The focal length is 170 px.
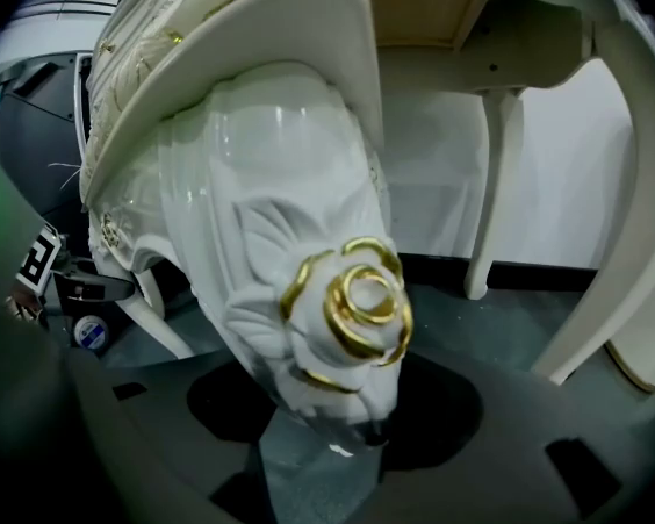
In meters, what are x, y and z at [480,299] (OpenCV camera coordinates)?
(0.463, 0.117, 0.427)

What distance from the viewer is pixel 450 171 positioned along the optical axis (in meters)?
0.368

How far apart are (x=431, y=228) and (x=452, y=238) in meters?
0.073

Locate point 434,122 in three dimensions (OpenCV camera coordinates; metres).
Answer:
(0.266, -0.345, 0.321)

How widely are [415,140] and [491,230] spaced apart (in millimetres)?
292

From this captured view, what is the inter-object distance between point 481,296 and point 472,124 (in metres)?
0.475

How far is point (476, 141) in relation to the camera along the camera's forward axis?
0.304m

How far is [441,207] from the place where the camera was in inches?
16.55

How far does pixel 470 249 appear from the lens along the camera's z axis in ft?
1.436

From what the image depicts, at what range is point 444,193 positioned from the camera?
401mm

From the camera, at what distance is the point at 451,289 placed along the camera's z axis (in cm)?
48.3

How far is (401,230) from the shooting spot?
0.492 metres

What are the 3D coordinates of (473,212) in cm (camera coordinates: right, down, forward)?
(40.4, -13.6, 39.1)

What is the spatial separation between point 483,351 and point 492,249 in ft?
0.809

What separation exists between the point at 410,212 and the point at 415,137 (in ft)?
0.657

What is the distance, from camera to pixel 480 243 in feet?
1.149

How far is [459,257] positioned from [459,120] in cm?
38.4

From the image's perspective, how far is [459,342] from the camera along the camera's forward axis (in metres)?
0.344
